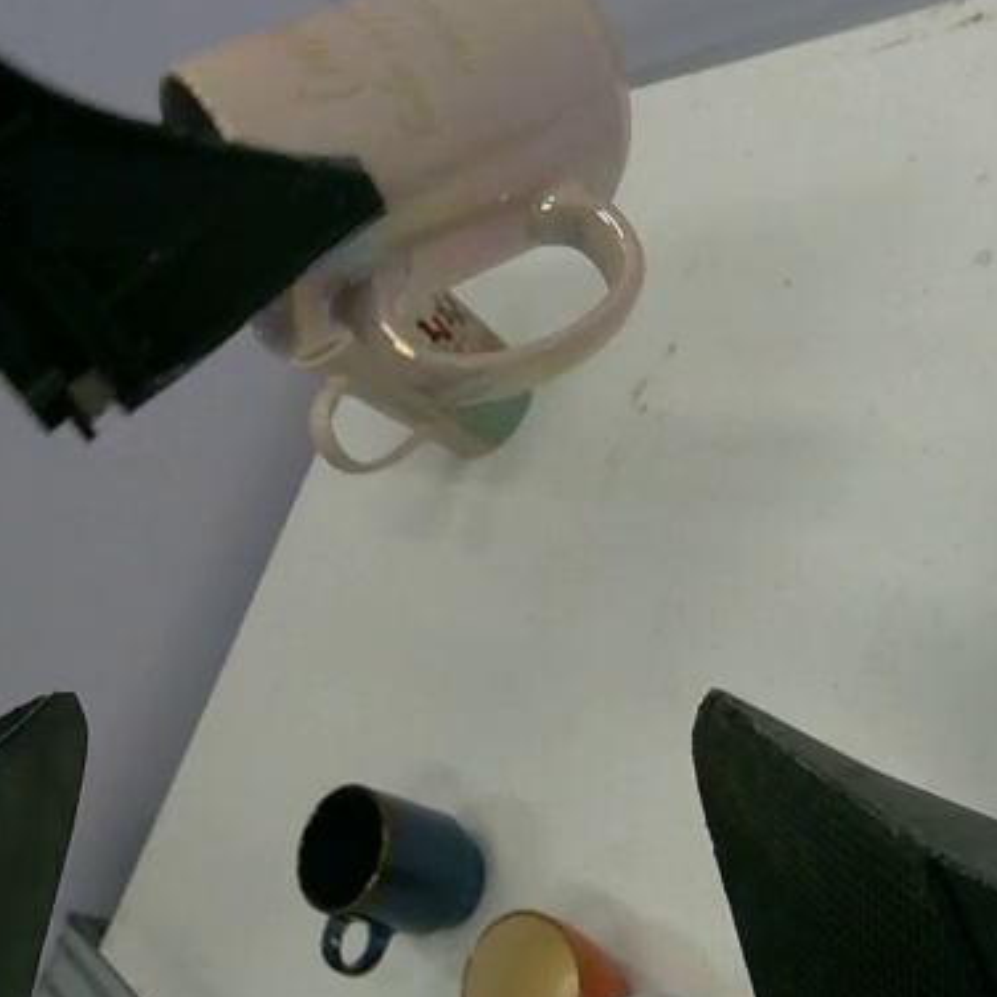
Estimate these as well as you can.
Adding atmospheric haze in post, where far objects fade toward gray, which of the orange cup or the beige mug seen at (468,80) would fade more toward gray?
Answer:
the orange cup
Someone named the side of the dark blue mug seen at (385,863) that the orange cup is on and got it right. Which side did they name, left or right?
Answer:
right
Sliding the dark blue mug seen at (385,863) toward the orange cup? Push it right or left, as the camera sees it?
Answer:
right
Would it be incorrect to say the beige mug seen at (468,80) sits farther from the lens than the orange cup?
Answer:
yes
